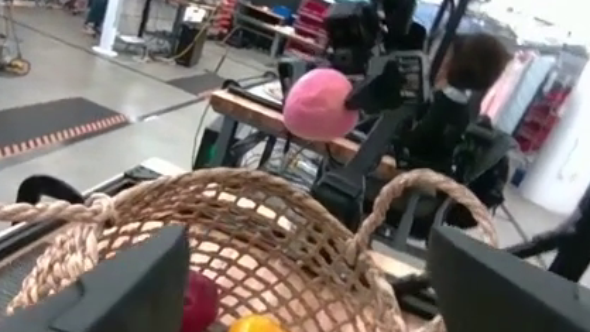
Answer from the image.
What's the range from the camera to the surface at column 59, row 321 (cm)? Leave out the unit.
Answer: 6.0
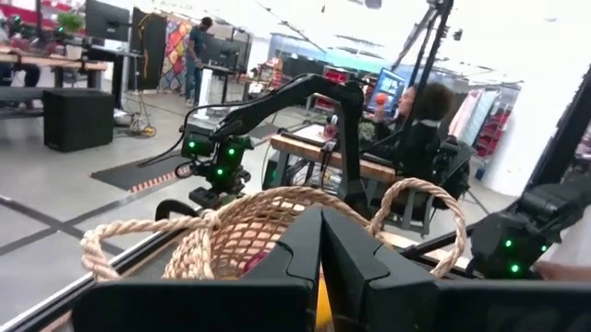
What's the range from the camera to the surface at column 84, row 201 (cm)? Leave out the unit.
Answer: 227.3
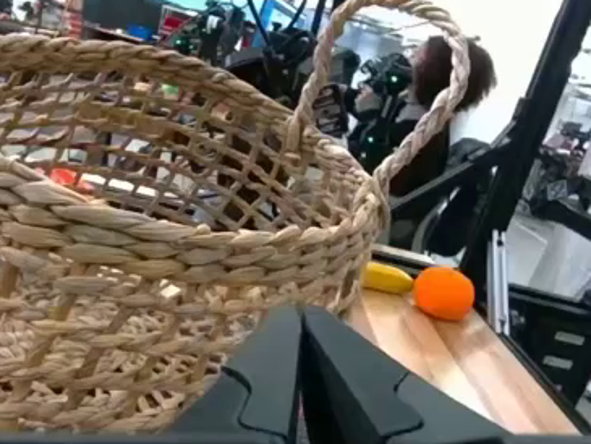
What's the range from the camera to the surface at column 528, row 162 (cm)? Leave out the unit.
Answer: 75.8
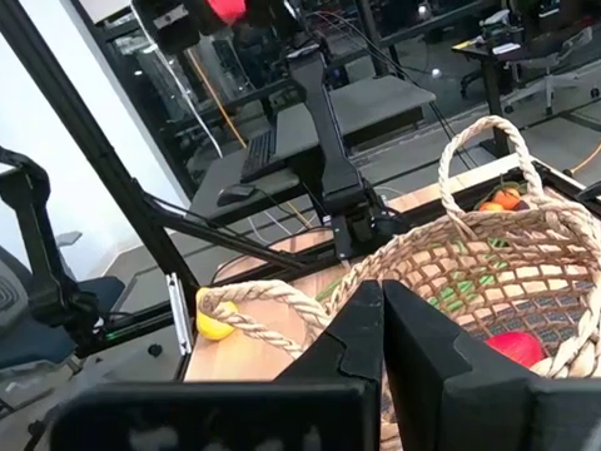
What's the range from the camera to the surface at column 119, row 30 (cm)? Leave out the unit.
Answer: 360.9
